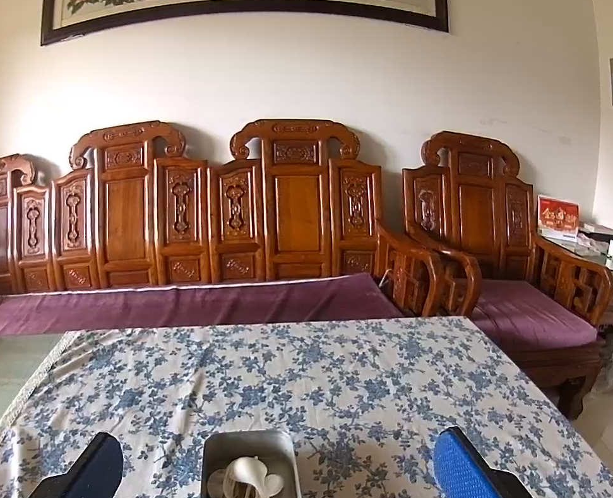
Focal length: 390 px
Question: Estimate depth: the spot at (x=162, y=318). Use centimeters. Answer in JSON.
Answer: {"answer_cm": 119.6}

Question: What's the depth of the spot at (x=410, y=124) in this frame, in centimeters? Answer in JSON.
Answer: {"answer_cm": 163.2}

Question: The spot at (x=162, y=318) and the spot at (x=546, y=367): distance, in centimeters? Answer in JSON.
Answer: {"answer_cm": 132.5}

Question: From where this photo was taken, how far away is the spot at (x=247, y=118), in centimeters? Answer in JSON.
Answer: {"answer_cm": 155.3}

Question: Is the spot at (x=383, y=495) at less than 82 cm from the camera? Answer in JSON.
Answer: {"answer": true}

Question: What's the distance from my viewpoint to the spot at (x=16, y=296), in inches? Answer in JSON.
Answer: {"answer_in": 53.9}

